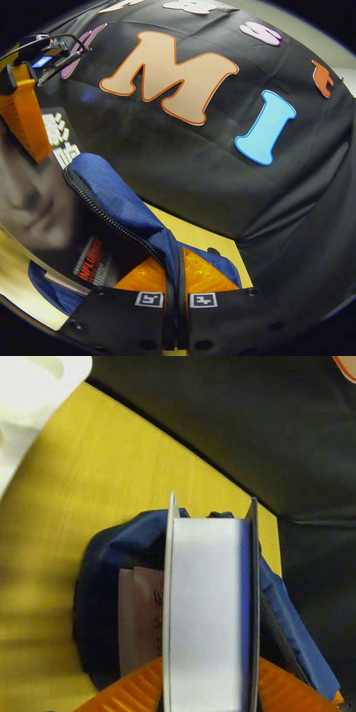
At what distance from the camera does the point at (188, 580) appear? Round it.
About 12 cm.
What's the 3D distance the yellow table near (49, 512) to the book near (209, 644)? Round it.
About 30 cm.
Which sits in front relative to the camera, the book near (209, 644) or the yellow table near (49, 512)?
The book.
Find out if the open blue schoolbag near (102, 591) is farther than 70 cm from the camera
No.
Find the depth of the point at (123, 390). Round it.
About 39 cm.
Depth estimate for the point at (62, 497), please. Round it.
About 35 cm.
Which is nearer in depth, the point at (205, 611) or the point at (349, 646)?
The point at (205, 611).
